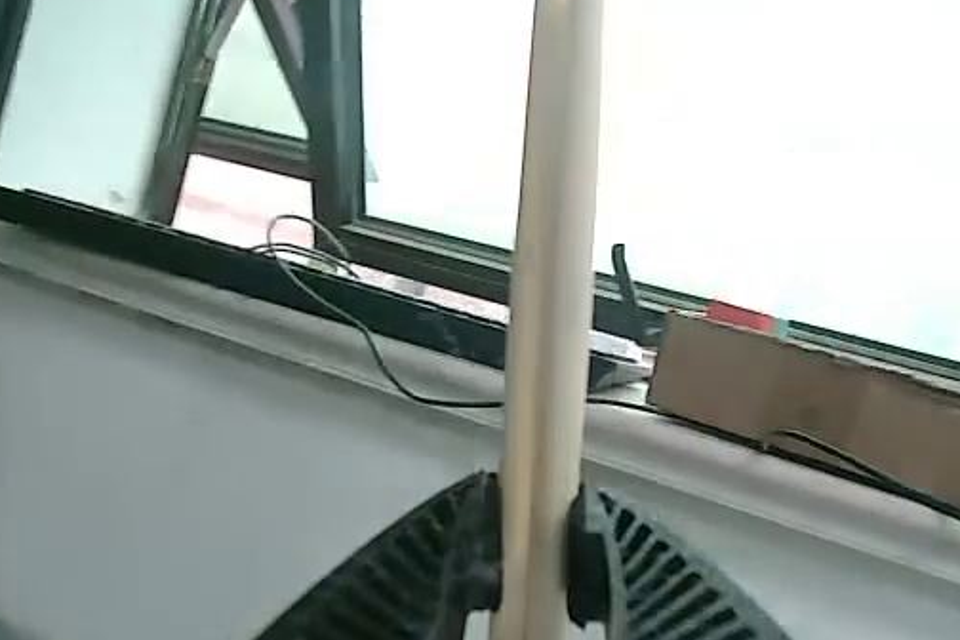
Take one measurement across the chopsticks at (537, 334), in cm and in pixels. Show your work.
Actual size ≈ 1.2 cm
Edges: (507, 333), (588, 338)
Size in pixels = √((588 - 507)² + (338 - 333)²) = 81 px
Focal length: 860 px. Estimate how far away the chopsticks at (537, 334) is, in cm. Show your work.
Depth = focal length · actual size / size in pixels = 860 · 1.2 / 81 = 12.7 cm
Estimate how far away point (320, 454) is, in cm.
51.7
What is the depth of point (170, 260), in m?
0.517
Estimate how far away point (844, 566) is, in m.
0.421
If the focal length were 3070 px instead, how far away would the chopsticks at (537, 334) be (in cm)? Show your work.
Depth = focal length · actual size / size in pixels = 3070 · 1.2 / 81 = 45.5 cm
